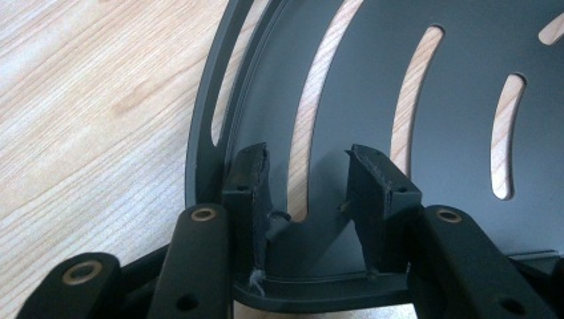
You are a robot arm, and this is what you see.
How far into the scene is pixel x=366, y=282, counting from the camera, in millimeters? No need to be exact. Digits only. 88
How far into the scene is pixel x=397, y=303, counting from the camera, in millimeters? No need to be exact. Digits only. 80
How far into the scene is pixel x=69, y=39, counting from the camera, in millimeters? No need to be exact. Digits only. 138
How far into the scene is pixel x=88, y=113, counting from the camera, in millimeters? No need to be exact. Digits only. 128
